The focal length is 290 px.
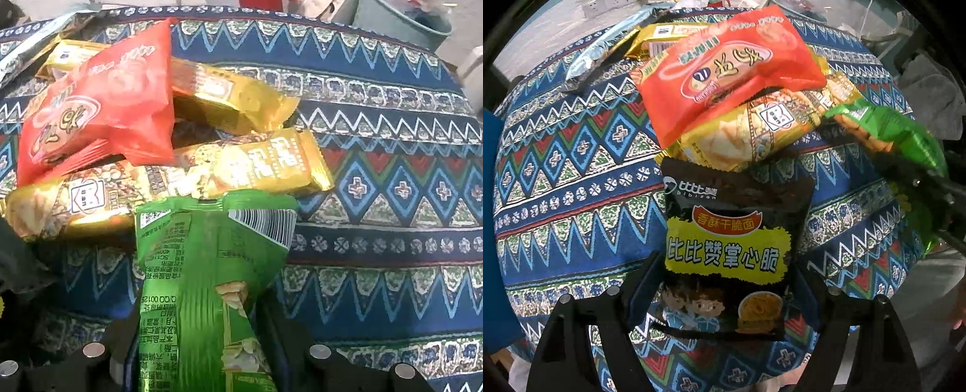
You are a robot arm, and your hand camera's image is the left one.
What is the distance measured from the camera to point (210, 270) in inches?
3.55

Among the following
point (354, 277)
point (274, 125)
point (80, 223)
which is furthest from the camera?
point (274, 125)

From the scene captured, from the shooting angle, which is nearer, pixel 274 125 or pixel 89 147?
pixel 89 147

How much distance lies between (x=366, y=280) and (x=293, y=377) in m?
0.126

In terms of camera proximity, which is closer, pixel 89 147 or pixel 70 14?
pixel 89 147

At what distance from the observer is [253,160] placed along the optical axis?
0.565 ft

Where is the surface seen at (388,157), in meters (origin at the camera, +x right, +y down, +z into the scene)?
(0.114, -0.031, 0.205)

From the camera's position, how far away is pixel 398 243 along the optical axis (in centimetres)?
18.1

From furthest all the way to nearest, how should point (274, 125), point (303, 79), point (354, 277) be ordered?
1. point (303, 79)
2. point (274, 125)
3. point (354, 277)

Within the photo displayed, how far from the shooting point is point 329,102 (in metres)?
0.222

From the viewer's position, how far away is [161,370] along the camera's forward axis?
69mm

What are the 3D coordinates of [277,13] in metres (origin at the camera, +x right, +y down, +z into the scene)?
(0.037, -0.171, 0.236)

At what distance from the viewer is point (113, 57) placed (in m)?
0.158

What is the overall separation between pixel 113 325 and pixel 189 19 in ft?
0.836

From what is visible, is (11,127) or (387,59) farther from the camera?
(387,59)

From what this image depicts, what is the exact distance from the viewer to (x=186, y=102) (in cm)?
19.5

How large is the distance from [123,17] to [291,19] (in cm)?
15.8

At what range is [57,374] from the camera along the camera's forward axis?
0.179 ft

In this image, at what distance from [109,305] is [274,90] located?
18.6 cm

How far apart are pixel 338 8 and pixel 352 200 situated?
621mm

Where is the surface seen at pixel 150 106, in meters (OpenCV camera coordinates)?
(-0.049, -0.050, 0.151)

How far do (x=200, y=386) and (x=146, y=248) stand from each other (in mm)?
56

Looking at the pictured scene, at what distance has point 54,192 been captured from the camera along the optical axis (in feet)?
0.518
